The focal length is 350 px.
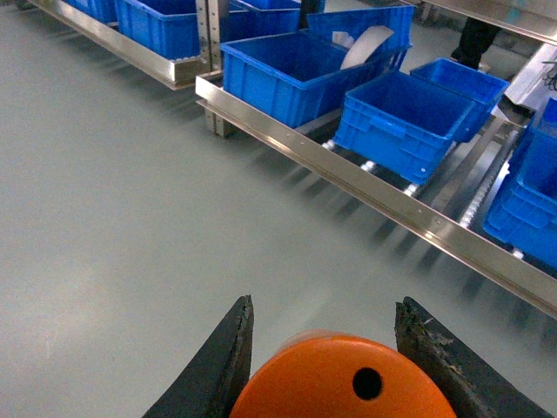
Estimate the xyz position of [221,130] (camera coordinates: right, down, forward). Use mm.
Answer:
(-292, -401, 1626)

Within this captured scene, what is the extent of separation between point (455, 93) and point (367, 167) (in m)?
0.491

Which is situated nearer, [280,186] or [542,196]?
[542,196]

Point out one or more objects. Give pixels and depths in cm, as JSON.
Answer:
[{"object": "orange cap", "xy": [343, 383], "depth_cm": 6.5}]

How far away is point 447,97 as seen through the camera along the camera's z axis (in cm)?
126.7

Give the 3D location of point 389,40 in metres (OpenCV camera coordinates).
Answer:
(0.462, -0.771, 1.521)

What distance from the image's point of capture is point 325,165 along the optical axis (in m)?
1.106

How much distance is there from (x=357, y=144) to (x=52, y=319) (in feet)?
3.493

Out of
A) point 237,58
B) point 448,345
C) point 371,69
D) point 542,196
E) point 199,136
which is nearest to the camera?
point 448,345

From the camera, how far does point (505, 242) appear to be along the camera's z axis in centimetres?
94.2

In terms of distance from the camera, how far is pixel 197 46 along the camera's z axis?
58.04 inches

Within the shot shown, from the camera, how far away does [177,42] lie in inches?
54.89

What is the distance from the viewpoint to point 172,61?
4.463ft

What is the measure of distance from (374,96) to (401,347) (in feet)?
4.211

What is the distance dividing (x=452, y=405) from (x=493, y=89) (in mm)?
1855

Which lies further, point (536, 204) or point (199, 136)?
point (199, 136)

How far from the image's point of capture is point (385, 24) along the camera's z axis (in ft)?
4.703

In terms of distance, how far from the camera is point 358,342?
0.238 feet
